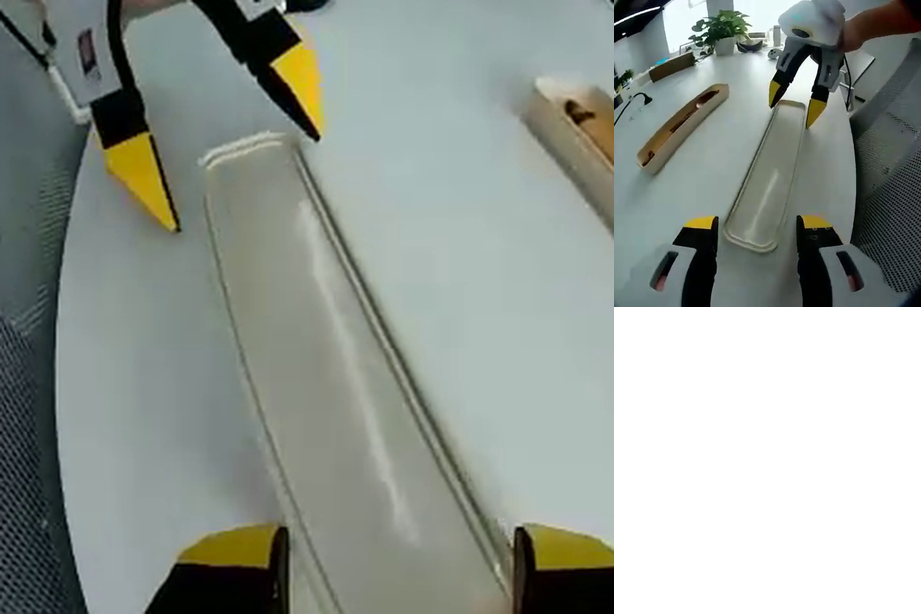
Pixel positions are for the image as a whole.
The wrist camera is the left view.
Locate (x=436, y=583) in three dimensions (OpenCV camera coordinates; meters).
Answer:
(0.036, 0.083, 0.108)

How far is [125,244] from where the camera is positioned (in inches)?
7.98

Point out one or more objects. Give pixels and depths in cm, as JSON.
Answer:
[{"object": "lid", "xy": [349, 411], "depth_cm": 14.3}]

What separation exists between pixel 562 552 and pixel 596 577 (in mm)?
13

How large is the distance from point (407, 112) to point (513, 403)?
0.570 feet

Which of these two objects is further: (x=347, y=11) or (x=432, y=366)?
(x=347, y=11)

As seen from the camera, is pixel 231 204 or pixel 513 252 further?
pixel 231 204

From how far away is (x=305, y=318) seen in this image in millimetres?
164

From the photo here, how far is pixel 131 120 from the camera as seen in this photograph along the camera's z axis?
0.17m

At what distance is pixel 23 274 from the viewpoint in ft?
0.73

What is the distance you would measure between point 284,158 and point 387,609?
20.2cm

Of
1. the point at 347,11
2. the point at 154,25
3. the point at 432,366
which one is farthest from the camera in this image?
the point at 154,25

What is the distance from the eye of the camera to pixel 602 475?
115 mm

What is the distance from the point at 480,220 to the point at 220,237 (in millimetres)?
115

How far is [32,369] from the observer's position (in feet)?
0.65

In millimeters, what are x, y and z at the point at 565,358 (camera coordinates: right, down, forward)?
(95, 18, 141)

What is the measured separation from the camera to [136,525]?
13.2cm

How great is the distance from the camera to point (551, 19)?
0.32 m
